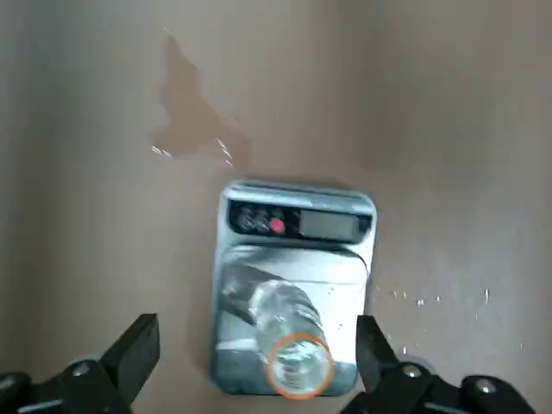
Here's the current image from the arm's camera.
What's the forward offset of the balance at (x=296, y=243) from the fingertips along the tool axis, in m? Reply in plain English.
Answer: In the gripper's forward direction, the gap from the tips to the balance at (x=296, y=243) measures 0.170 m.
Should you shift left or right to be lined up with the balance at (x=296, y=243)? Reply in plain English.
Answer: To reach the balance at (x=296, y=243), the hand has to go right.
